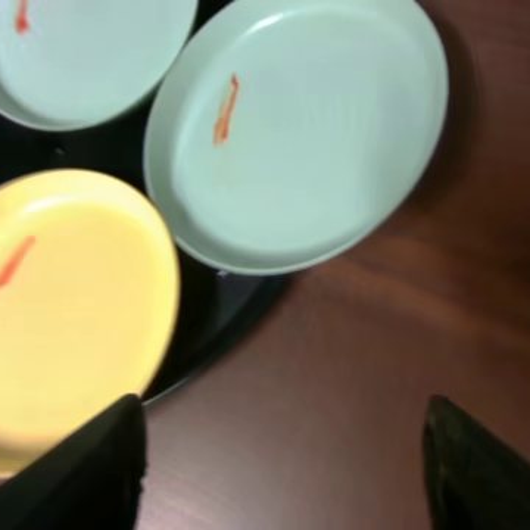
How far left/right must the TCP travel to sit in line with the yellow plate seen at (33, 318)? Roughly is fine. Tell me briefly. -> Close to 16 centimeters to the left.
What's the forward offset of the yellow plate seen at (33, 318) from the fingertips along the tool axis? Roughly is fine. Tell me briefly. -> Estimated 19 centimeters.
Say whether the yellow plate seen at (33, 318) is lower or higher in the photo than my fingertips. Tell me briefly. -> The yellow plate seen at (33, 318) is higher in the photo.
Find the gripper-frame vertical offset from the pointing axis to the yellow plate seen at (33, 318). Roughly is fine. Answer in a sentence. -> You'd move 9 centimeters down.
